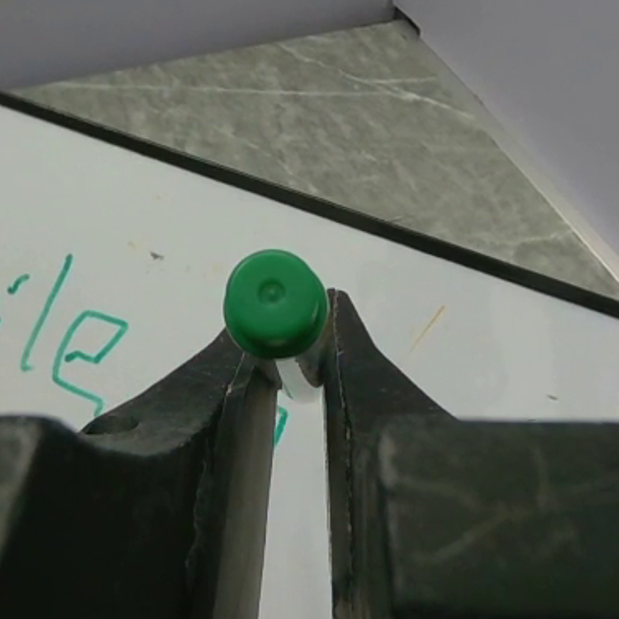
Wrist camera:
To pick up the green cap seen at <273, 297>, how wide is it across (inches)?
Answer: About 0.6in, judging by the image.
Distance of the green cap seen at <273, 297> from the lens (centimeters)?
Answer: It's about 9.1cm away.
